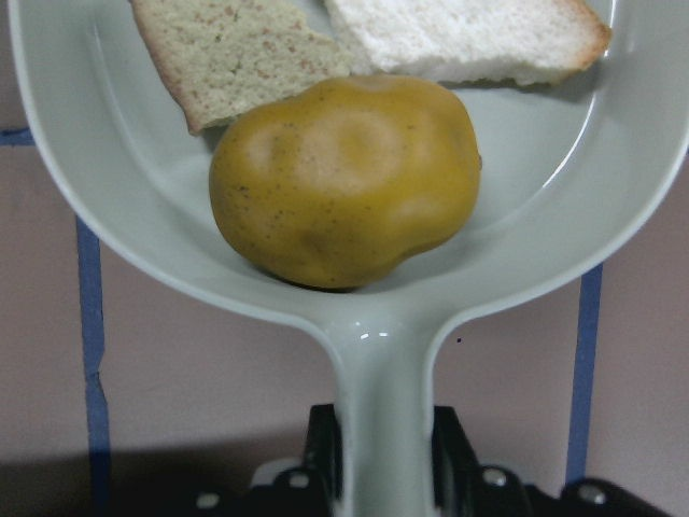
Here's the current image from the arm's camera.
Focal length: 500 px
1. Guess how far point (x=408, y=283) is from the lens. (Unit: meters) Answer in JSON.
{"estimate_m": 0.17}
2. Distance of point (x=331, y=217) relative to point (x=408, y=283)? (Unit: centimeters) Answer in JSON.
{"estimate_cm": 4}
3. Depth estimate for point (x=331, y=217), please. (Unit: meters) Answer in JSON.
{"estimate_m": 0.14}
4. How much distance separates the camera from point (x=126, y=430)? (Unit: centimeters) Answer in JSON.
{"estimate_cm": 24}
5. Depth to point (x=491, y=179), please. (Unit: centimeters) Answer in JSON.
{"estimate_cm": 19}
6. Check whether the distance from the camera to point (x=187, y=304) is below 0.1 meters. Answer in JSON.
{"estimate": false}
